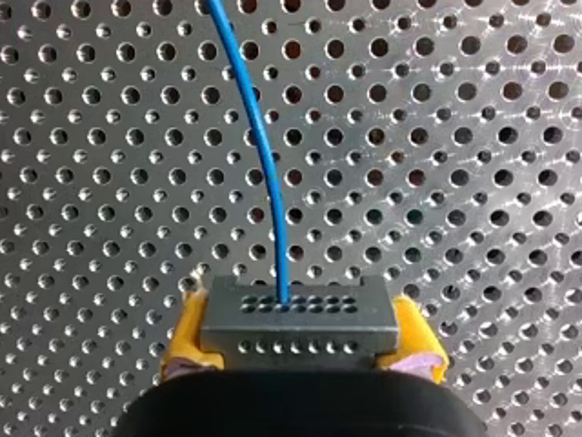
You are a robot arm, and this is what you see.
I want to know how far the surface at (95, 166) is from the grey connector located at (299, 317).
19.9 centimetres
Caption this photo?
A gripper holds a grey connector with a blue wire over a perforated metal surface.
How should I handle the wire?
Gently, without yanking or kinking it.
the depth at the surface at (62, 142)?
28.6 centimetres
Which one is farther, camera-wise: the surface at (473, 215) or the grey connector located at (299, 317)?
The surface at (473, 215)
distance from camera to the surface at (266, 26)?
25.8 centimetres
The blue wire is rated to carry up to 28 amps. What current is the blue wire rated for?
Up to 28 amps.
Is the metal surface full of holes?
Yes, it is covered in holes.
